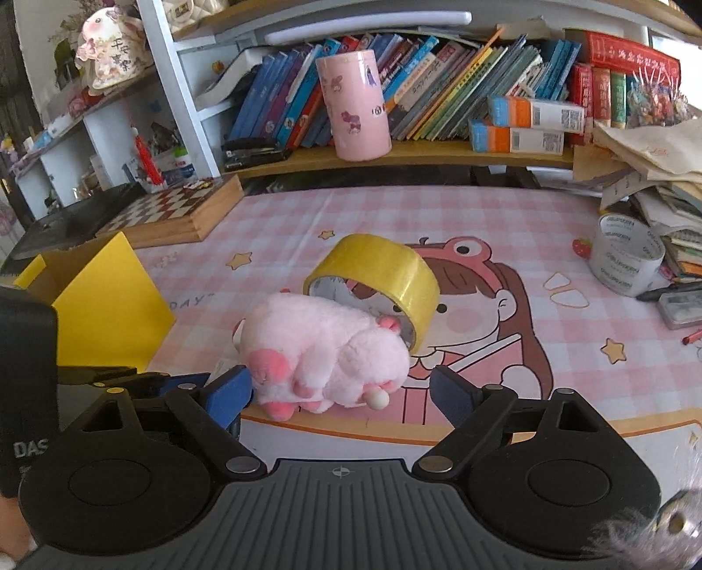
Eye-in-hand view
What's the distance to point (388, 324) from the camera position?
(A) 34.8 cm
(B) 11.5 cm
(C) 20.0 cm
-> C
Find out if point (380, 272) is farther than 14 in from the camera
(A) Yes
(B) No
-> B
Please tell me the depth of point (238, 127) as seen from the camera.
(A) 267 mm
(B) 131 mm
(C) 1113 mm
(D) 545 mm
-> D
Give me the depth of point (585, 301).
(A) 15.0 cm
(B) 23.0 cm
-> B
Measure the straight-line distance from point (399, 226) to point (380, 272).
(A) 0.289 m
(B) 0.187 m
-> B
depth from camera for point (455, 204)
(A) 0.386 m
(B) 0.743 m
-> A
